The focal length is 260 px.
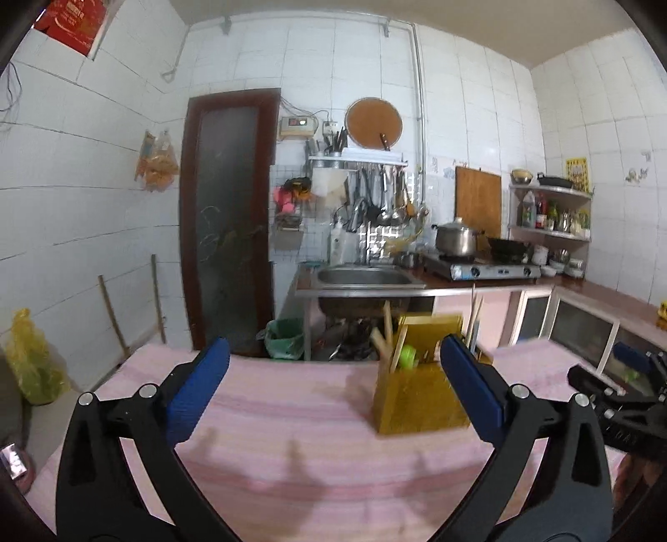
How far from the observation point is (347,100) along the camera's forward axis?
140.8 cm

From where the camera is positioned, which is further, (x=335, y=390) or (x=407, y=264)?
(x=407, y=264)

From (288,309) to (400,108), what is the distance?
1532 mm

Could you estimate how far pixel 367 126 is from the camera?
1.44 meters

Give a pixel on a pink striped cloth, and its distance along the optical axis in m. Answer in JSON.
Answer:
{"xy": [292, 417], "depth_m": 0.343}

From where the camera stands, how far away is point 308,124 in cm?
139.2

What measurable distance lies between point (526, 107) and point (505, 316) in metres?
1.90

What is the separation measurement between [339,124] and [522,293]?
1462mm

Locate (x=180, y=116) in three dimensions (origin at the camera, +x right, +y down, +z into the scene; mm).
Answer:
(-1049, -1022, 1317)

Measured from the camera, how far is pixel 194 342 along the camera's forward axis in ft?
5.39

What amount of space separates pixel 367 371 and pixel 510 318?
3.977 feet

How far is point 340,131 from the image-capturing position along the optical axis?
142.3cm

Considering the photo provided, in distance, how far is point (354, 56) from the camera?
1.34m

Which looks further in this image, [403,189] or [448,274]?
[403,189]

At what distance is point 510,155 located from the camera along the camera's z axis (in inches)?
61.80

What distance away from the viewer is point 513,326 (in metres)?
1.19

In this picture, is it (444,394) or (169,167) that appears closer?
(444,394)

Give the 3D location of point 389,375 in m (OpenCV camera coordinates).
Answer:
(0.068, 0.135, 0.291)
